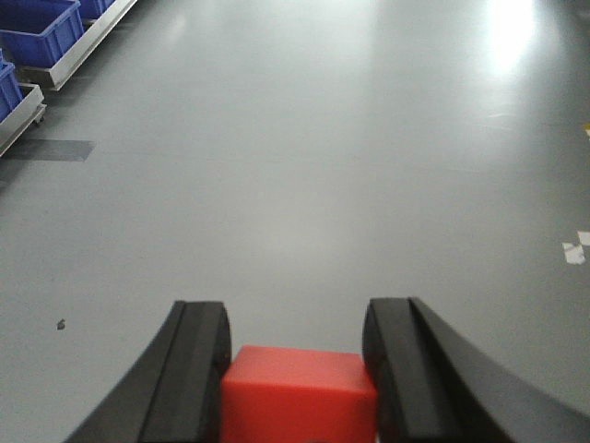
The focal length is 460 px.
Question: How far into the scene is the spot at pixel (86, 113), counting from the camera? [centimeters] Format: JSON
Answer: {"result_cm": 209.4}

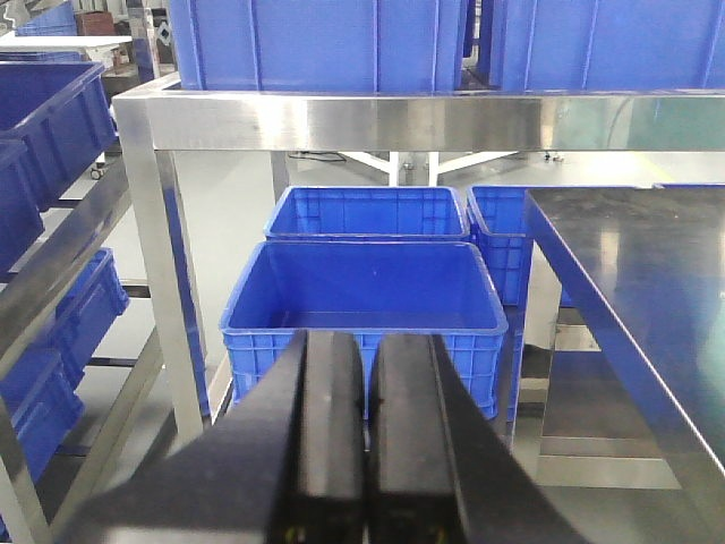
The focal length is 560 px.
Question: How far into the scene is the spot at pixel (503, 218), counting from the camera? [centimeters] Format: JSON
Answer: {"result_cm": 128.3}

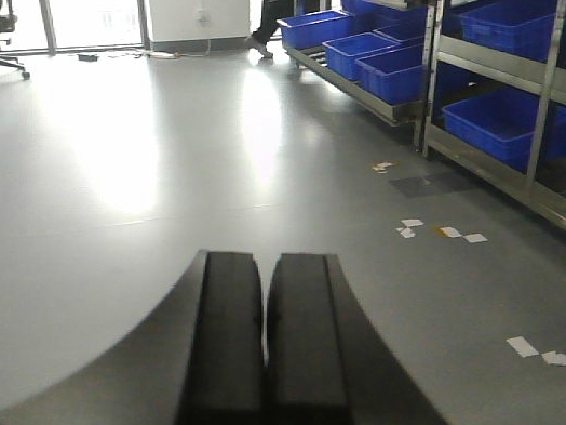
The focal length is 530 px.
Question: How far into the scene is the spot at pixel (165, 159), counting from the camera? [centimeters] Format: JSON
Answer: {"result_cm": 247.6}

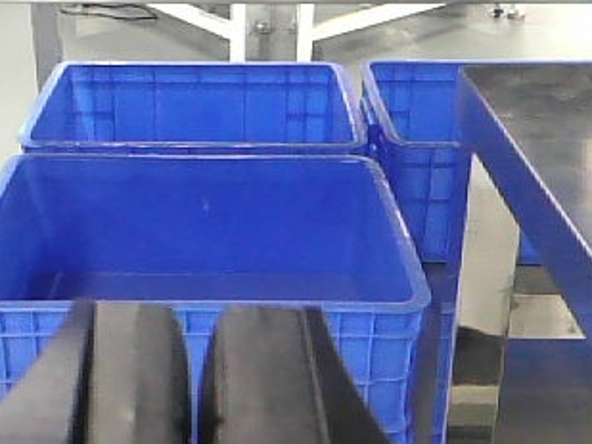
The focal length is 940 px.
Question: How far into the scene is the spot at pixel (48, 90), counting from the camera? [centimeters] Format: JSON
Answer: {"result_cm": 120.6}

